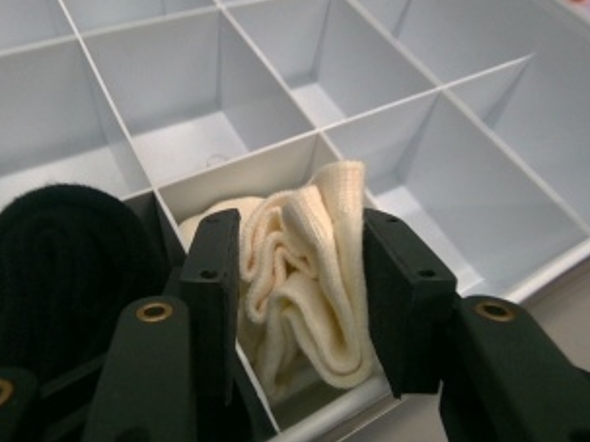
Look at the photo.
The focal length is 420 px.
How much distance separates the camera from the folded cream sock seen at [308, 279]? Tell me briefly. The distance between the lens and the folded cream sock seen at [308, 279] is 9.5 centimeters.
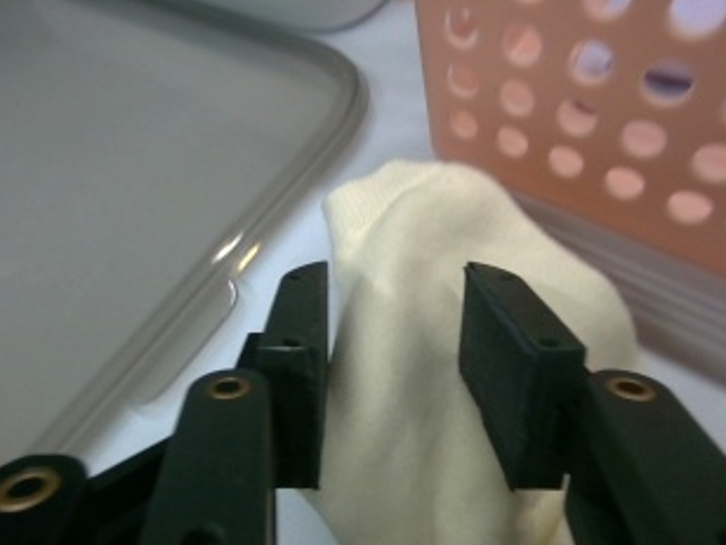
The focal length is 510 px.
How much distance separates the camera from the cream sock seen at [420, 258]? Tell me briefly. The distance between the lens and the cream sock seen at [420, 258] is 11.2 centimeters.
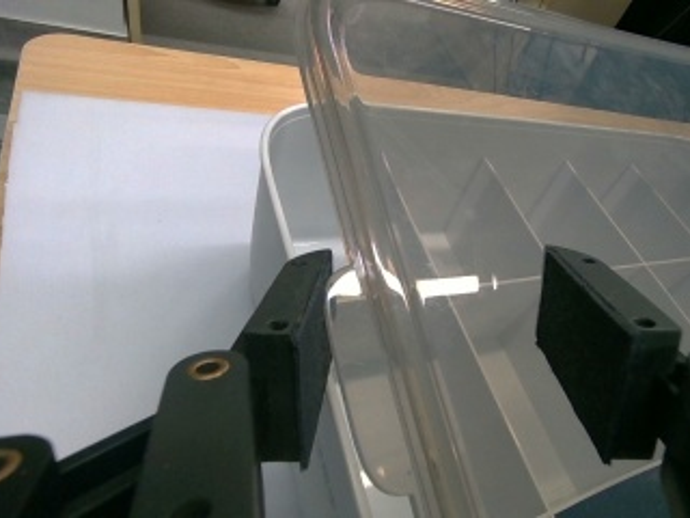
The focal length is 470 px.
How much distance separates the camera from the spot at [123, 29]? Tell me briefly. The distance between the lens and the spot at [123, 29] is 118.9 centimeters.
